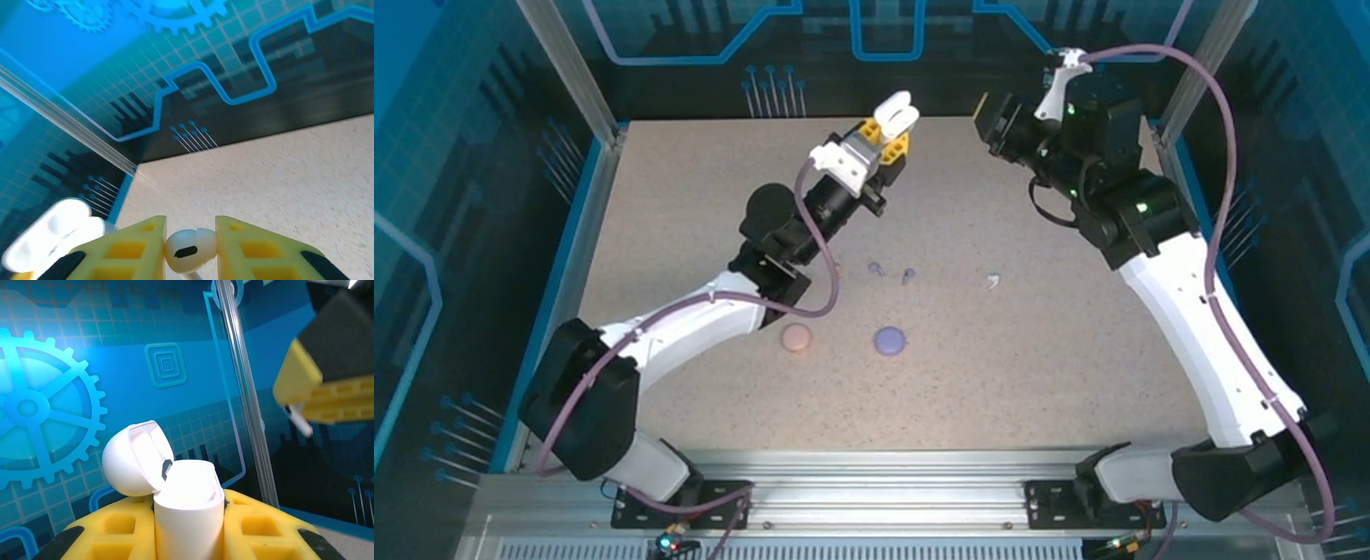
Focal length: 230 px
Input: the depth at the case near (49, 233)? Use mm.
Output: The depth of the case near (49, 233) is 149 millimeters.
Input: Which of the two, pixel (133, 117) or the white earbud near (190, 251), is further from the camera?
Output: Given pixel (133, 117) and the white earbud near (190, 251), the farther one from the lens is pixel (133, 117).
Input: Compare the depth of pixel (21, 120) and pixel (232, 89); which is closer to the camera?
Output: Of pixel (21, 120) and pixel (232, 89), the lower depth value goes to pixel (232, 89).
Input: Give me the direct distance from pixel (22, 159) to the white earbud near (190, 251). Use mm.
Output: The actual distance between pixel (22, 159) and the white earbud near (190, 251) is close to 792 millimeters.
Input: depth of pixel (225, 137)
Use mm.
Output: Along the camera's viewing axis, pixel (225, 137) is 699 millimeters out.
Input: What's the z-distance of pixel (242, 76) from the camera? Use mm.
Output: By my estimate, pixel (242, 76) is 514 millimeters from the camera.
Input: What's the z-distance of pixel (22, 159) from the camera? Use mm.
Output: Relative to the camera, pixel (22, 159) sits at a depth of 692 millimeters.
